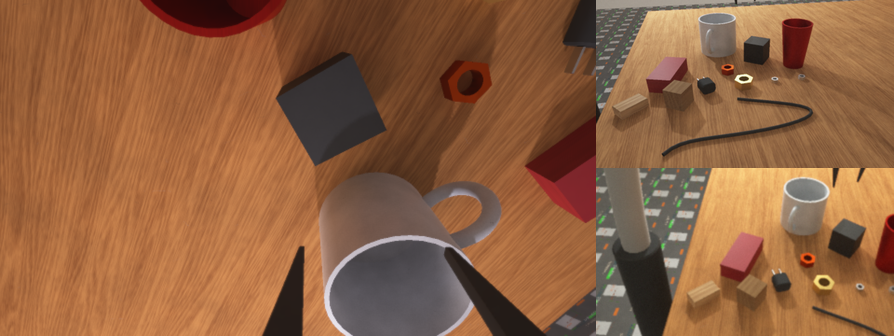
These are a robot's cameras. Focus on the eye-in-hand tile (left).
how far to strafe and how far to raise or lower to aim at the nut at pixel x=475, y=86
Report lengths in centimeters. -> right: 9.0, then up: 4.1
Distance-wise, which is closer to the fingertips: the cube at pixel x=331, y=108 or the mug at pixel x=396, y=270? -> cube
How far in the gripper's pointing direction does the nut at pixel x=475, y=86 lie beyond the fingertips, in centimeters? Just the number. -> 12.3
